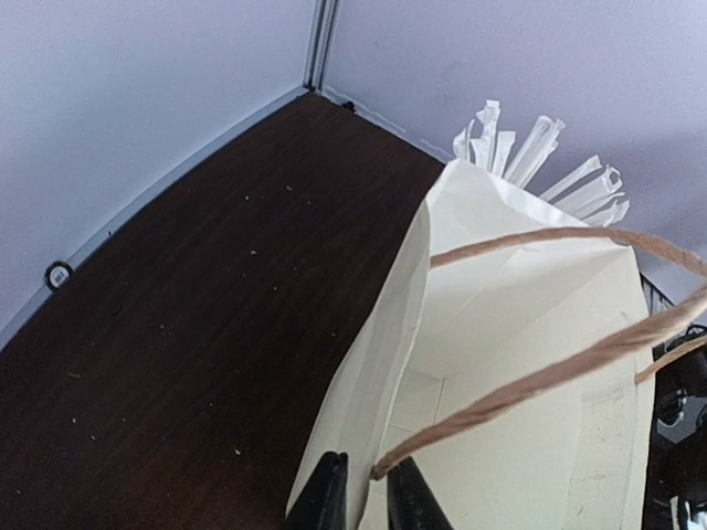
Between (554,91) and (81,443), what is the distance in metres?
0.737

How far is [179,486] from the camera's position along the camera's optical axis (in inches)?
11.11

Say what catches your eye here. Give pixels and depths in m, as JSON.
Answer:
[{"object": "bag", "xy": [508, 331], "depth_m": 0.265}]

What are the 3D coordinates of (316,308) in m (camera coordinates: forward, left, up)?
(0.409, 0.052, -0.036)

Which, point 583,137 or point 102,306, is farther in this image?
point 583,137

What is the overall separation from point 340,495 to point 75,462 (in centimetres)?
36.4

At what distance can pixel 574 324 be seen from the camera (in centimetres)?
20.8

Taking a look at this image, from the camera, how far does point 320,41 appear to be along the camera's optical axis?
566mm

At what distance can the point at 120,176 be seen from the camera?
1.289 feet

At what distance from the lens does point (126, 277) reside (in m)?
0.371

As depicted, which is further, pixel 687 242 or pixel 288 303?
pixel 687 242

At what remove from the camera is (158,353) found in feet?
1.119

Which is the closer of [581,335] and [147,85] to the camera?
[581,335]

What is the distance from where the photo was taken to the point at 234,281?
0.403m

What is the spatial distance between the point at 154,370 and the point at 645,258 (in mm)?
778

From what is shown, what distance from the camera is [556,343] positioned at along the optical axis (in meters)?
0.218

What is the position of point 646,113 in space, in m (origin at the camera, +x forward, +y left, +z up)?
(0.389, -0.404, 0.232)

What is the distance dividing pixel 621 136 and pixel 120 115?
67.2 cm
